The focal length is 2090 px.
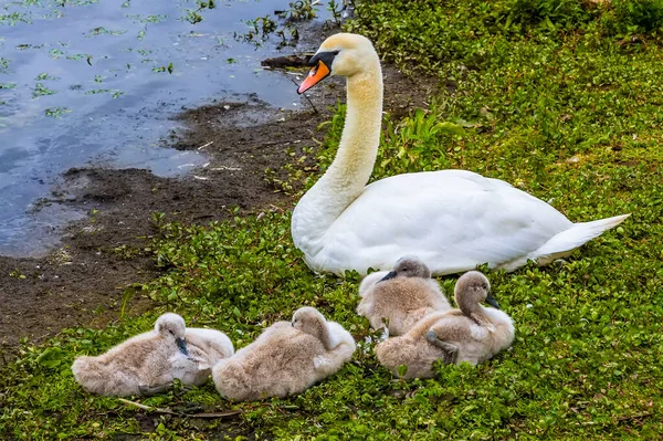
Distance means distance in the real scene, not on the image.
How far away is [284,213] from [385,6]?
898 centimetres

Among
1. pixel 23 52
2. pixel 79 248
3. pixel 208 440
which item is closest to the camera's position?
pixel 208 440

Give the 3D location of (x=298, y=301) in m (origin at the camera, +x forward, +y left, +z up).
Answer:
(14.24, 0.22, -0.55)

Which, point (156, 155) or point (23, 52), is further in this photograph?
point (23, 52)

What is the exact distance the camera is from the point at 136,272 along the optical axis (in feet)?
53.8

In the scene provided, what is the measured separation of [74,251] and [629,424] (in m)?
7.38

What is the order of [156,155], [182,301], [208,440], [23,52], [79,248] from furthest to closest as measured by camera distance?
[23,52] → [156,155] → [79,248] → [182,301] → [208,440]

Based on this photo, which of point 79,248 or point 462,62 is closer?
point 79,248

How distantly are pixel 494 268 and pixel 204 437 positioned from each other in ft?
12.1

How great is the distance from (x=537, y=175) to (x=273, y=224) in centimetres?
246

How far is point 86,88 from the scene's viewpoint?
79.1 feet

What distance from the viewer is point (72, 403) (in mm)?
11914

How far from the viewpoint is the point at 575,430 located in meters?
10.9

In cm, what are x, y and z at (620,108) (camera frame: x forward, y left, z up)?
(2023, -280, 108)

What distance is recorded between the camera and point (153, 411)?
38.2 ft

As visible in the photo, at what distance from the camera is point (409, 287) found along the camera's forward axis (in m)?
13.0

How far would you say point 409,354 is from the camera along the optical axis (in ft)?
38.6

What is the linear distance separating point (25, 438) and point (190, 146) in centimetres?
1000

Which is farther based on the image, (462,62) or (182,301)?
(462,62)

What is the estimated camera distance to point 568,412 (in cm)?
1119

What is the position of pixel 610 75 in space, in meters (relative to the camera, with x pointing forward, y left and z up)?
(21.56, -2.88, 1.49)

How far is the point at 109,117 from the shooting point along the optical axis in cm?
2275

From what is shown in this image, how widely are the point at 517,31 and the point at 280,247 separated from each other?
9049mm
